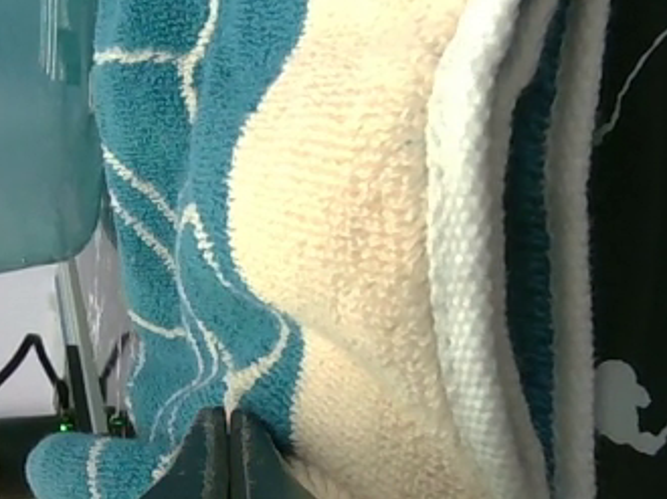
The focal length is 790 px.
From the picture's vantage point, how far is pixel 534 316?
8.8 centimetres

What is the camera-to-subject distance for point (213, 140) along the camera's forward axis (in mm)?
136

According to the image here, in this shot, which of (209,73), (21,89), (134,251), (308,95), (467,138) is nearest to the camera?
(467,138)

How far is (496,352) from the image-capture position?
0.083 metres

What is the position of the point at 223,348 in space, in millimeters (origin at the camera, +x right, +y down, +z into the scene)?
(-22, 19, 153)

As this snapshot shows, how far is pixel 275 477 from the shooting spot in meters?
0.104

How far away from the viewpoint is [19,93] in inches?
16.47

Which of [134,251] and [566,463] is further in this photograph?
[134,251]

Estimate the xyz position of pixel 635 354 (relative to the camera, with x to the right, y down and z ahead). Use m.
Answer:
(0.032, 0.011, 0.088)

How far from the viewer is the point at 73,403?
0.578m

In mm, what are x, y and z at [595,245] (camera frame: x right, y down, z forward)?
(29, 0, 94)

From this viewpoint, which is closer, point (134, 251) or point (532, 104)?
point (532, 104)

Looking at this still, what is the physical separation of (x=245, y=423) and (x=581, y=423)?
0.193 feet

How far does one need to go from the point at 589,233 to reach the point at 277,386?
0.059 metres

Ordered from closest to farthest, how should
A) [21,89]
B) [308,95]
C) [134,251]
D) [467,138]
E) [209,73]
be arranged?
[467,138] < [308,95] < [209,73] < [134,251] < [21,89]

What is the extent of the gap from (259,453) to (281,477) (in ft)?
0.034

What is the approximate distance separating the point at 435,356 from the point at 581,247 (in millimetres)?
19

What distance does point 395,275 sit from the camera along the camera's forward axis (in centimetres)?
8.7

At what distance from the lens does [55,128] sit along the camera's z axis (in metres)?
0.448

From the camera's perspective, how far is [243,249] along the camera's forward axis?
0.118m

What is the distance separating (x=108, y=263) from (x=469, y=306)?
419 millimetres

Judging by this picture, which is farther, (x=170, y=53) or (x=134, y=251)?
(x=134, y=251)

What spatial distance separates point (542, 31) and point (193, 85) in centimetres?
10.7
